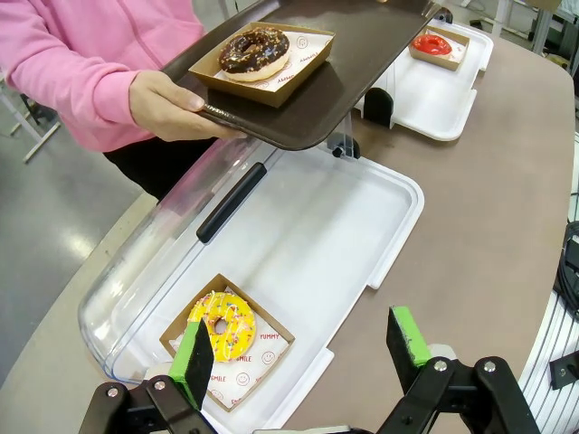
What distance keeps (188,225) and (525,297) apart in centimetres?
46.4

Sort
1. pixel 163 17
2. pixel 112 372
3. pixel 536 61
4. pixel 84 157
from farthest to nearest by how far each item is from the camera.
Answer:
pixel 84 157, pixel 536 61, pixel 163 17, pixel 112 372

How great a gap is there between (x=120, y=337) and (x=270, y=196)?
1.067ft

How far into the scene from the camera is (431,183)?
499 mm

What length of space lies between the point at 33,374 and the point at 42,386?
0.363 feet

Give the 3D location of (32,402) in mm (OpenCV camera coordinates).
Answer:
(-1428, 1007, 1201)

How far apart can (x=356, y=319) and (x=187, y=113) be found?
32.9 centimetres

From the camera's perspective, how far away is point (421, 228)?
46.6cm

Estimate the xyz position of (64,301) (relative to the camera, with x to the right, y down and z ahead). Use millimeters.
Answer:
(-1250, 444, 1492)

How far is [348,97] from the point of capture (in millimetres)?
335

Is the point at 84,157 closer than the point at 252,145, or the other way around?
the point at 252,145

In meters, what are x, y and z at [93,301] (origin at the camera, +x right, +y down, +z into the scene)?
(-0.205, 0.084, 0.296)

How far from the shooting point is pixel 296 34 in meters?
0.38

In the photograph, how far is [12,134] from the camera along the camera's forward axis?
2562 mm

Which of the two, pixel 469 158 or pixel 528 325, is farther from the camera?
pixel 469 158

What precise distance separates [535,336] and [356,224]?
325 mm

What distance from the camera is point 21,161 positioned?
2.25m

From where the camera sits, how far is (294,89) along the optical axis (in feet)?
1.16

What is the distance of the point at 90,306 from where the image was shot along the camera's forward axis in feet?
0.97

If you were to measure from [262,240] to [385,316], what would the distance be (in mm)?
211

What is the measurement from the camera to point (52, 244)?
1719mm

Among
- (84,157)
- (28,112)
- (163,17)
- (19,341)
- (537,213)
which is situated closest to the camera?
(537,213)
